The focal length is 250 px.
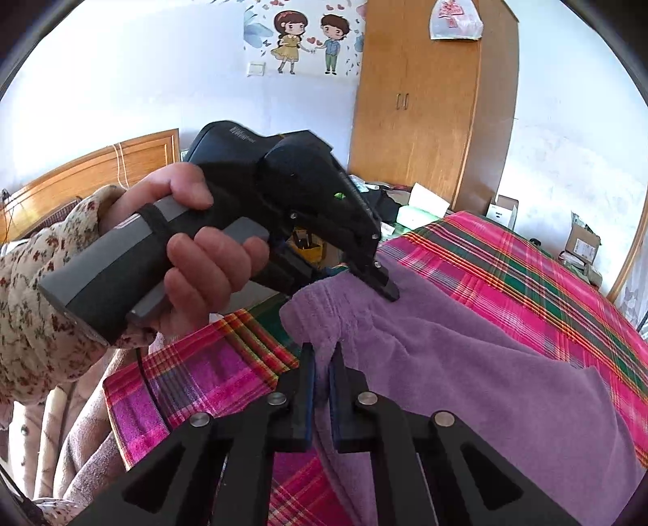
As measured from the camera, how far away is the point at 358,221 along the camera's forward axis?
0.160 metres

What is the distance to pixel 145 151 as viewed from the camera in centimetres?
77.2

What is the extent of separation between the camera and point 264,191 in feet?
0.458

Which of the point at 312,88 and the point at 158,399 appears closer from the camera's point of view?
the point at 158,399

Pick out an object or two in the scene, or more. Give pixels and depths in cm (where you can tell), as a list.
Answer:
- purple fleece garment [465,376]: 14.5 cm
- floral sleeve [36,298]
- wooden wardrobe [429,105]: 87.9 cm
- pink-and-green plaid cloth [527,263]: 35.2 cm
- cartoon couple sticker [308,41]

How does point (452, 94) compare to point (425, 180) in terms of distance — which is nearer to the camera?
point (452, 94)

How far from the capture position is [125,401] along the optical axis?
0.407 feet

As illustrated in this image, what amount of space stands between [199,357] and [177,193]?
12.2 cm

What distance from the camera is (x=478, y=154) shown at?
0.889 meters

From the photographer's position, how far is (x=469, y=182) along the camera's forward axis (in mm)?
973

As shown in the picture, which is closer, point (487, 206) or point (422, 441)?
point (422, 441)

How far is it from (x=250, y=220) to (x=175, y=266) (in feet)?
0.191

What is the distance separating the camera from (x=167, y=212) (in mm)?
101

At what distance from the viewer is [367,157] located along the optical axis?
1.365m

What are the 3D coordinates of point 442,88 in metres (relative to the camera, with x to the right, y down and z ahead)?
(0.563, -0.911, 0.775)

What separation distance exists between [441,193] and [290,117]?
0.923m

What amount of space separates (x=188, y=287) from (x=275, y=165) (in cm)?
8.3

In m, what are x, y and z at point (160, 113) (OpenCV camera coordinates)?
(-0.779, -0.826, 0.794)
